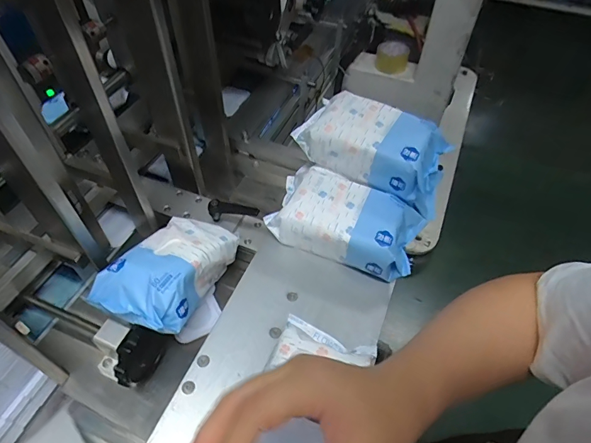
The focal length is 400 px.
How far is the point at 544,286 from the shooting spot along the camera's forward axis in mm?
335

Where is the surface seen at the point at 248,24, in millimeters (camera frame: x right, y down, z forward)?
(-76, -321, 651)

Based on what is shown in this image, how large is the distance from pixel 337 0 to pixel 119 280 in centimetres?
113.4

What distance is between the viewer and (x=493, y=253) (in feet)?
5.596

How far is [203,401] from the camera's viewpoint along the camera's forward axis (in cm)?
41.5

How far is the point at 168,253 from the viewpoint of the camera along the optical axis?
0.447 meters

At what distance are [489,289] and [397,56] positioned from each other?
0.866m

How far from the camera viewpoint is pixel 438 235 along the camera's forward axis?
159.4 cm

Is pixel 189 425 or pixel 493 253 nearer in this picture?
pixel 189 425

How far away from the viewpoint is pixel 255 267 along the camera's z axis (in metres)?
0.529

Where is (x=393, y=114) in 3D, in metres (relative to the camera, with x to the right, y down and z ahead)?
(0.124, -0.136, 0.509)

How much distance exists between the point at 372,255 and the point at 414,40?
32.79 inches

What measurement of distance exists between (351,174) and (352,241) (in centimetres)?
9.9

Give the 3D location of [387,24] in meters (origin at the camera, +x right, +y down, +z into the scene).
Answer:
(0.255, -0.545, 1.110)

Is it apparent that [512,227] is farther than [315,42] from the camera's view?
Yes

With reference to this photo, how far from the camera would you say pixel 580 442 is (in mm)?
222

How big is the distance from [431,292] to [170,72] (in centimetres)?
145.5

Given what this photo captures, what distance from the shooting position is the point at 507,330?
33.0cm

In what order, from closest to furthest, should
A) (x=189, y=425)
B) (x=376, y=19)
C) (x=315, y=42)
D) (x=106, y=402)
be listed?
1. (x=189, y=425)
2. (x=106, y=402)
3. (x=315, y=42)
4. (x=376, y=19)

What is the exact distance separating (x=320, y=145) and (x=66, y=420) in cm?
41.8

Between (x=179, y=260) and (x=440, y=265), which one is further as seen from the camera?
(x=440, y=265)

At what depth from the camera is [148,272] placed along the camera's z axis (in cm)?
42.2

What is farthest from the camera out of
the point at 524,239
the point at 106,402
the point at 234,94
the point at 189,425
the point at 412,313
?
the point at 524,239
